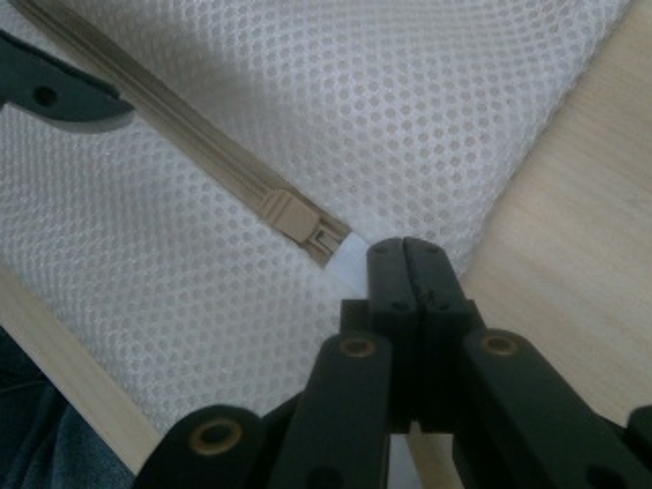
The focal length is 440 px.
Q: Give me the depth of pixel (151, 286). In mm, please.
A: 134mm
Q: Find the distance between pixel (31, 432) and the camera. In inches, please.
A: 9in
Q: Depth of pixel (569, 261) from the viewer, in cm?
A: 11cm
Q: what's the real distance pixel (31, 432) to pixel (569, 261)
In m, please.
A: 0.25m
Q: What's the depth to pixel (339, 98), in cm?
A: 13cm
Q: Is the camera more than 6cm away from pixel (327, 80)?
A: yes
